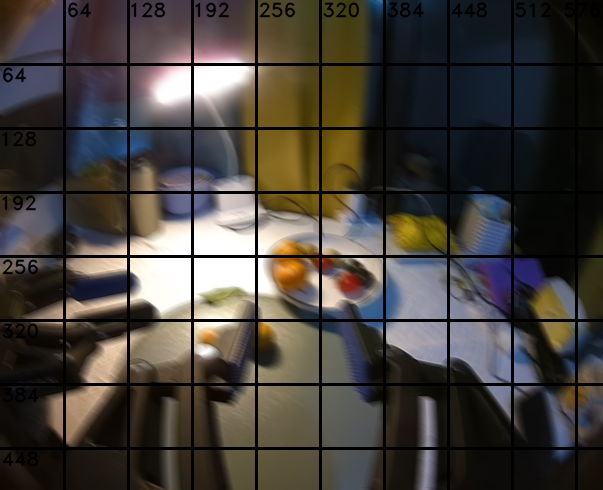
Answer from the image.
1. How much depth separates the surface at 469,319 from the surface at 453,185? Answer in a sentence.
The surface at 453,185 is farther from the camera than the surface at 469,319 by 23.5 centimetres.
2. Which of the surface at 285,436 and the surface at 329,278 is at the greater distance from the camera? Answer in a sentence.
Out of the surface at 285,436 and the surface at 329,278, the one further from the camera is the surface at 329,278.
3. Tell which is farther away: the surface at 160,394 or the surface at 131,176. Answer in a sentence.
Of the surface at 160,394 and the surface at 131,176, the one with the larger depth is the surface at 131,176.
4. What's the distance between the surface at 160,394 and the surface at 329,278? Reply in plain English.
Straight-line distance, the surface at 160,394 to the surface at 329,278: 31.1 centimetres.
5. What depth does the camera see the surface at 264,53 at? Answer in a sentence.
The camera sees the surface at 264,53 at a depth of 31.6 centimetres.
